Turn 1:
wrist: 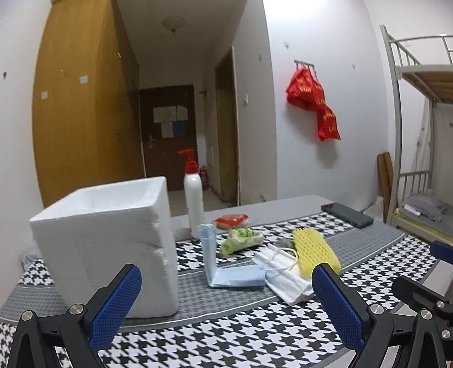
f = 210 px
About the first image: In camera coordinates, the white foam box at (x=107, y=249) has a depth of 0.20 meters.
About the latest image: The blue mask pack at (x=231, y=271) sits 0.32 meters from the camera.
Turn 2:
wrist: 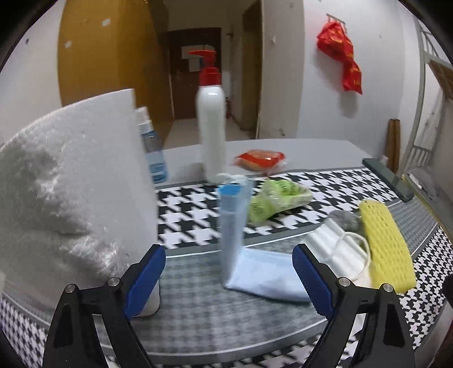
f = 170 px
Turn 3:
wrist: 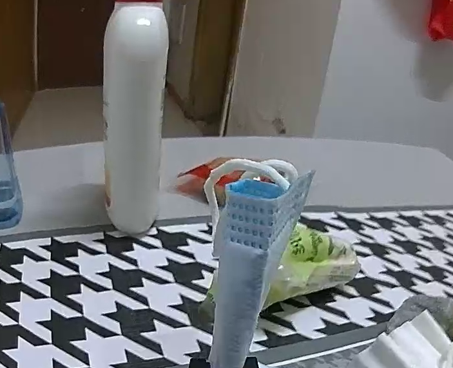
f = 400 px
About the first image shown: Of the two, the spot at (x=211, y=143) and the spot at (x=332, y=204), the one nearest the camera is the spot at (x=332, y=204).
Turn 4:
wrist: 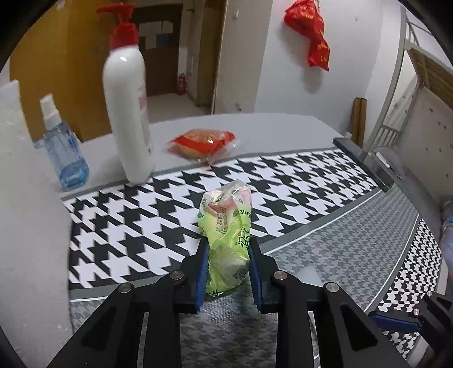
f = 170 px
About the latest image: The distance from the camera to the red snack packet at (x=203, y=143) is 0.21 meters.
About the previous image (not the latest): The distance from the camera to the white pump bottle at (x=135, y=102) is 0.22 meters.
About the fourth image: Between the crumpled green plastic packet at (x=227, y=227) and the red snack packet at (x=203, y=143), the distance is 0.14 meters.
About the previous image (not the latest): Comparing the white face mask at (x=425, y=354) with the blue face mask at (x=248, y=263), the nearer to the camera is the blue face mask.
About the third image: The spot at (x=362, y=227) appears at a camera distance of 0.31 meters.
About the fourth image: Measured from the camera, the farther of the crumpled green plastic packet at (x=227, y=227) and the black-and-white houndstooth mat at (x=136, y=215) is the black-and-white houndstooth mat.
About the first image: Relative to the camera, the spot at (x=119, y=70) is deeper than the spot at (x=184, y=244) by 1.36 meters.
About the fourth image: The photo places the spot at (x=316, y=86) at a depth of 1.15 meters.
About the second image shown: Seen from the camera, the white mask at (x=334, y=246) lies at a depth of 0.14 meters.
